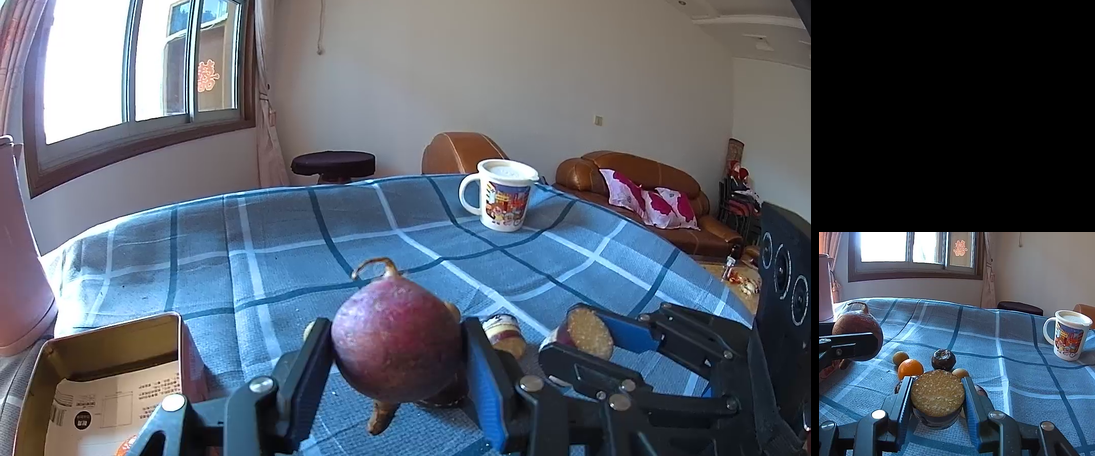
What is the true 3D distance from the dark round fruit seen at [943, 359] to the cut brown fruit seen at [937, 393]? About 16.8 cm.
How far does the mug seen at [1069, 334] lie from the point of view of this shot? 32.3 cm from the camera.
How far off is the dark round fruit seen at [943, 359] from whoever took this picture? It's roughly 27.2 cm from the lens.
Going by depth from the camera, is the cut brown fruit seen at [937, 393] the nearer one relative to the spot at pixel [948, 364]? yes
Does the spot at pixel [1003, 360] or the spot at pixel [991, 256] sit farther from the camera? Farther: the spot at pixel [991, 256]
